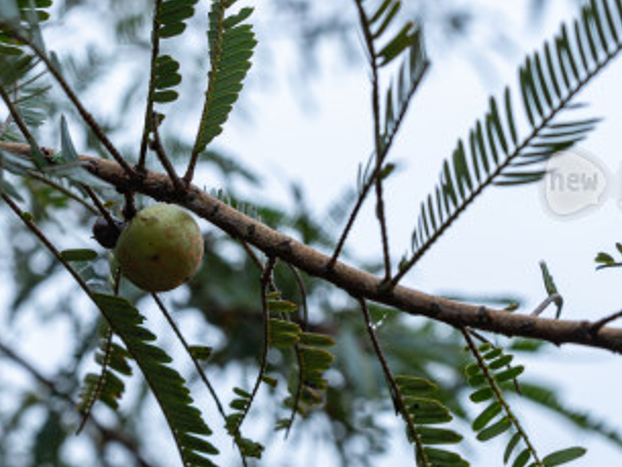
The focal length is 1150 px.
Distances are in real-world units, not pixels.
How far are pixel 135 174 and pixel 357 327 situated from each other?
0.82 meters

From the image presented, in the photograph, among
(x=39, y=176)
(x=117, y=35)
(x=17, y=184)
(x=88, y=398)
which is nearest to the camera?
(x=39, y=176)

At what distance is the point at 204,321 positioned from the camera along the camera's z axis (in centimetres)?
171

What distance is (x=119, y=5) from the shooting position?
2960mm

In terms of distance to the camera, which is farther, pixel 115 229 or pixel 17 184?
pixel 17 184

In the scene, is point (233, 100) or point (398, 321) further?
point (398, 321)

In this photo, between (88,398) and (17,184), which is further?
(17,184)

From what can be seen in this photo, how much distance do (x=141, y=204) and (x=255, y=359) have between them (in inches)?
38.3

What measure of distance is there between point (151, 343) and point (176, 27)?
0.20 m

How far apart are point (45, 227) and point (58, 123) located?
2.32 feet

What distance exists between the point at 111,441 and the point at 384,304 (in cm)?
124

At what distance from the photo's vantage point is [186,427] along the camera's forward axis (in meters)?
0.77

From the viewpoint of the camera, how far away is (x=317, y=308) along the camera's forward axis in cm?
168

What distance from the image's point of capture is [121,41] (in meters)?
1.75

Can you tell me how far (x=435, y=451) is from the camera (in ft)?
2.52

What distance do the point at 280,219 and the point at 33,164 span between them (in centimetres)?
70

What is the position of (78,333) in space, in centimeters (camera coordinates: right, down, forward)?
(-34, 15, 168)

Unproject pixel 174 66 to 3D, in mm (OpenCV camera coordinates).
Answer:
(-87, -106, 725)

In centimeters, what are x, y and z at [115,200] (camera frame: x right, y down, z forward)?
(-15, -2, 87)

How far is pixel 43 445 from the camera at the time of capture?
5.49ft

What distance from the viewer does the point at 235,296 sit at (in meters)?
1.62

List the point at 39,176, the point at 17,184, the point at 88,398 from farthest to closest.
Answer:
1. the point at 17,184
2. the point at 88,398
3. the point at 39,176

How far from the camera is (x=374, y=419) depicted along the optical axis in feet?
5.13
